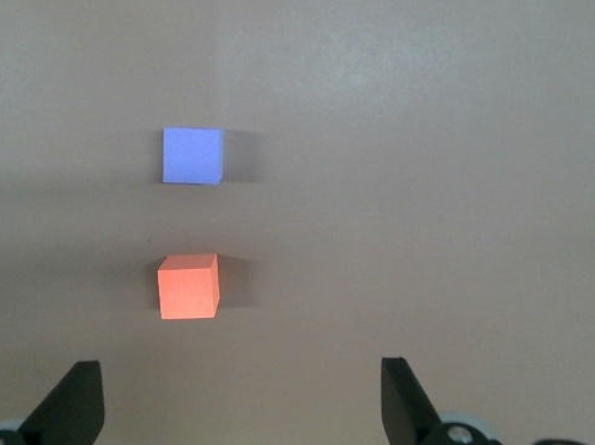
If a right-to-left scan line sweeps across the photo, does it pass the gripper before or after the orange block at x=187, y=275?
Options: before | after
Answer: before
Does moving the sky-blue block at x=192, y=149 to the image centre require decreasing its x-coordinate?
Options: no | yes
Answer: no
